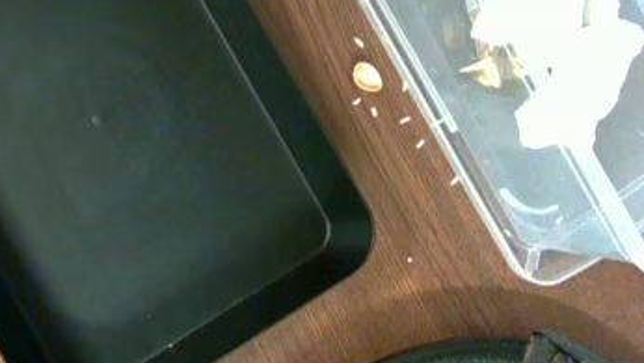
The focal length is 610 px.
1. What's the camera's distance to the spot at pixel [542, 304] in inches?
15.7 inches
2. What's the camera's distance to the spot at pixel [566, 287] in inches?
15.9 inches
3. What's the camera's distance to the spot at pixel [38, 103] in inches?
12.0 inches
